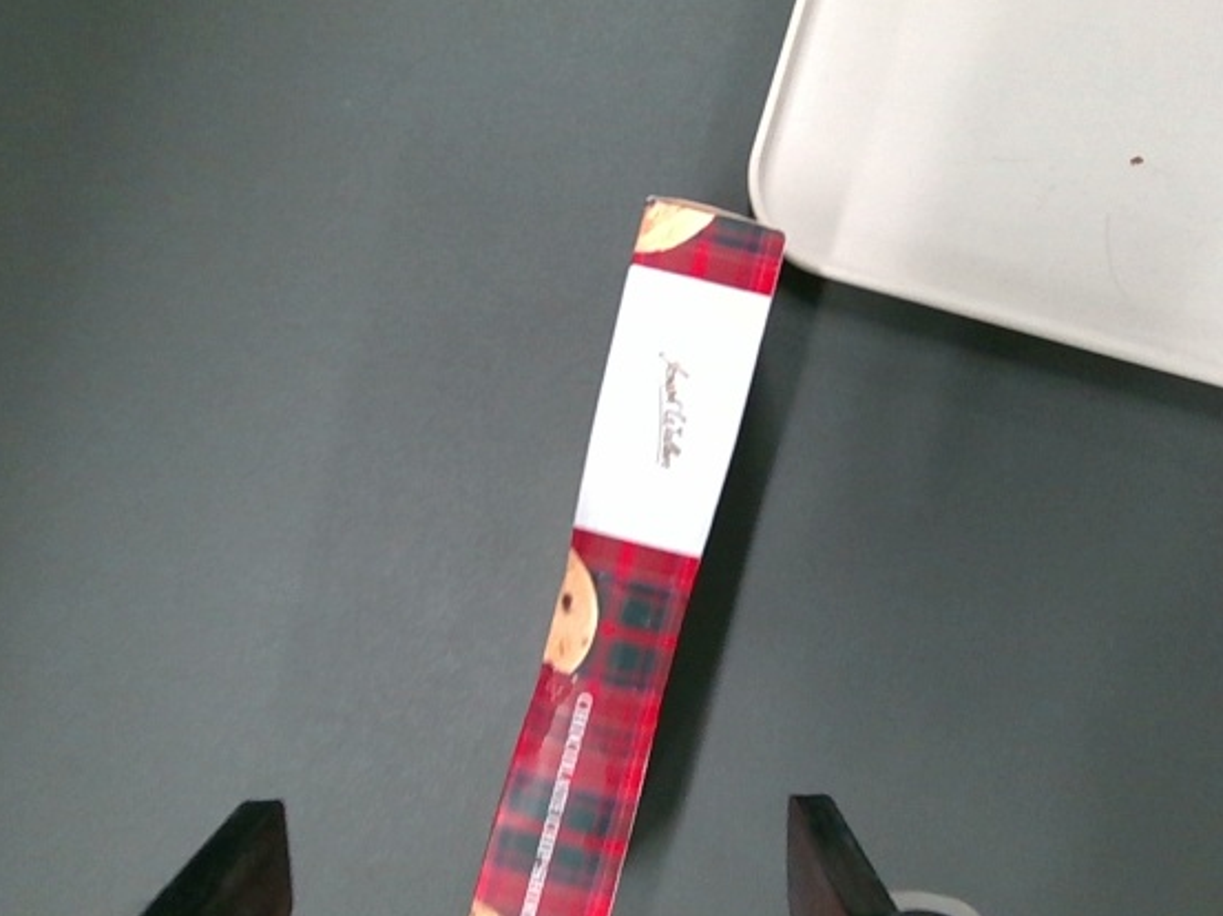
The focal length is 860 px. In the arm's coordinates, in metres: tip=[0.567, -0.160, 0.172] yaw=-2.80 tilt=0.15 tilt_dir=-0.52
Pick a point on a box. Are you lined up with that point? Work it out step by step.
Box: pixel (626, 605)
Spot straight below the gripper: (575, 701)
Offset right in the image: about 0.014 m
Offset up in the image: about 0.027 m
Image right, in the arm's axes = (cos(yaw), sin(yaw)) = (cos(-2.80), sin(-2.80)) = (-0.942, -0.335)
Image up, in the arm's axes = (-sin(yaw), cos(yaw)) = (0.335, -0.942)
Move = offset right * image right + offset up * image up = 0.014 * (-0.942, -0.335) + 0.027 * (0.335, -0.942) = (-0.004, -0.030) m
Goal = tip + move = (0.567, -0.160) + (-0.004, -0.030) = (0.563, -0.190) m
Distance to move = sqrt((-0.004)^2 + (-0.030)^2) = 0.030 m
Lined up (within 0.02 m)? 0.030 >= 0.02, so no
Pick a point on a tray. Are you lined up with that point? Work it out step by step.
Tray: pixel (1031, 160)
Spot straight below the gripper: (575, 701)
Offset right in the image: about 0.151 m
Offset up in the image: about 0.170 m
Image right, in the arm's axes = (cos(yaw), sin(yaw)) = (cos(-2.80), sin(-2.80)) = (-0.942, -0.335)
Image up, in the arm's axes = (-sin(yaw), cos(yaw)) = (0.335, -0.942)
Move = offset right * image right + offset up * image up = 0.151 * (-0.942, -0.335) + 0.170 * (0.335, -0.942) = (-0.085, -0.211) m
Goal = tip + move = (0.567, -0.160) + (-0.085, -0.211) = (0.482, -0.371) m
Distance to move = sqrt((-0.085)^2 + (-0.211)^2) = 0.227 m
Lined up (within 0.02 m)? 0.227 >= 0.02, so no
